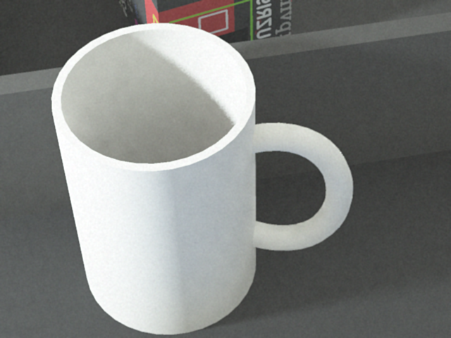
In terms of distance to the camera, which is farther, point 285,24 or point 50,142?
point 285,24

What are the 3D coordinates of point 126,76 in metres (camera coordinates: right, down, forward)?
(-0.038, -0.035, 0.427)

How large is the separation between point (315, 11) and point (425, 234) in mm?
142

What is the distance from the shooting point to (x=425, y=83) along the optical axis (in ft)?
1.54

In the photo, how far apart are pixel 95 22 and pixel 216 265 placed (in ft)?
0.61

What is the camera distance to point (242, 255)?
0.43m

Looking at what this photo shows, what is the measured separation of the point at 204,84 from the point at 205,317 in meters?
0.09

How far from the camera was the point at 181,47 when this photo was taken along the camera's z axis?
0.42 meters

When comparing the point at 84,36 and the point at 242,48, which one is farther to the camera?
the point at 84,36

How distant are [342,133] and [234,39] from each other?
0.239 ft

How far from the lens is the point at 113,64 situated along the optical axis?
16.52 inches

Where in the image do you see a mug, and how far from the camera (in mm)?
(189, 209), 388 mm

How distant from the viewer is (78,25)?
0.56m

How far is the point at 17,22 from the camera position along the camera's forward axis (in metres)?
0.56

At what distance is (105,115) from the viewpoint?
43.5 cm

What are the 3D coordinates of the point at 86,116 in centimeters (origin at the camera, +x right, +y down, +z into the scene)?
(-5.3, -2.0, 42.4)

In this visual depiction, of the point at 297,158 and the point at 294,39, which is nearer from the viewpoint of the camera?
the point at 294,39

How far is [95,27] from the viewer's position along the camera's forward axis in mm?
558
